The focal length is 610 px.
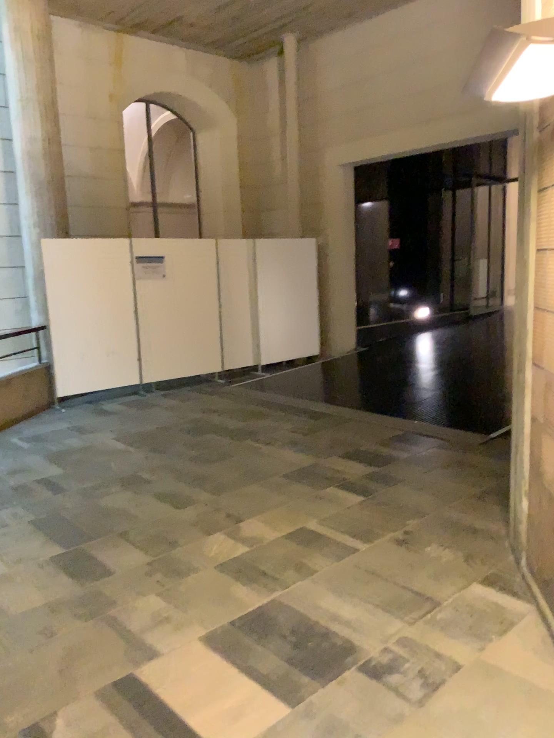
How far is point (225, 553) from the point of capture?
11.0ft

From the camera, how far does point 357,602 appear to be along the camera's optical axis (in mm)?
2824

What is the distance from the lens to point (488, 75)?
1843 mm

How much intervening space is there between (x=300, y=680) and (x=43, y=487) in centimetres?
278

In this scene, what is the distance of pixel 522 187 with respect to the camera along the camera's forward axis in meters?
2.94

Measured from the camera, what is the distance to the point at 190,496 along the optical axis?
419 cm

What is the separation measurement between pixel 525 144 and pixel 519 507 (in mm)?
1761

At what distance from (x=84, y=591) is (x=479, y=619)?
1.87m

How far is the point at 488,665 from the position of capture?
2367 millimetres

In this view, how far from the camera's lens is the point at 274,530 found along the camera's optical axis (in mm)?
3621

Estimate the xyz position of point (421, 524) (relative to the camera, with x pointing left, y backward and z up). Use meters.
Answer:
(-0.84, -3.60, -0.93)

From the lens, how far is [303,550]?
335 centimetres

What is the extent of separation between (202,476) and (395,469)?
4.73 feet

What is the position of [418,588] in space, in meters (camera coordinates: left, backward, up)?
(-0.67, -2.93, -1.06)

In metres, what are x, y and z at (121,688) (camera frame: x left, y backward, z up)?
(0.59, -2.31, -1.22)

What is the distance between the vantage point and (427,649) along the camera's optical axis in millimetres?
2480

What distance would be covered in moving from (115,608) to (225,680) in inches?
30.5
